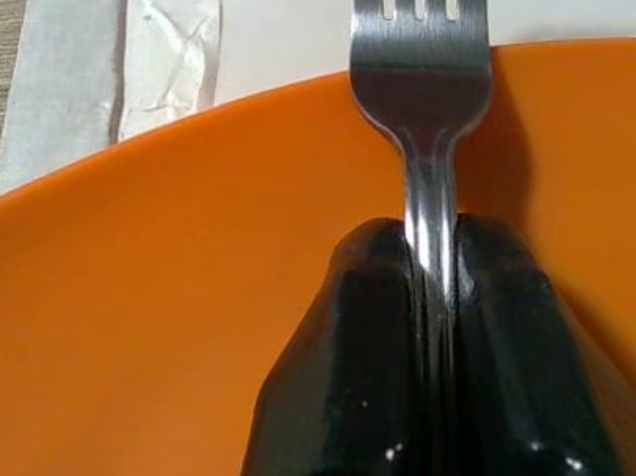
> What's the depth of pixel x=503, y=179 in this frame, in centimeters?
10.3cm
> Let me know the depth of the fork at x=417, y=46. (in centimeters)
11.6cm
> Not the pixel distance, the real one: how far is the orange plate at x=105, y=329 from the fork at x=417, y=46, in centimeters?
7.2cm
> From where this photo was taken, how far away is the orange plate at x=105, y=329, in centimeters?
10.2cm
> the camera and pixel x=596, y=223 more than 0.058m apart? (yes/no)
yes
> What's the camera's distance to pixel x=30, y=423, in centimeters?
9.7cm
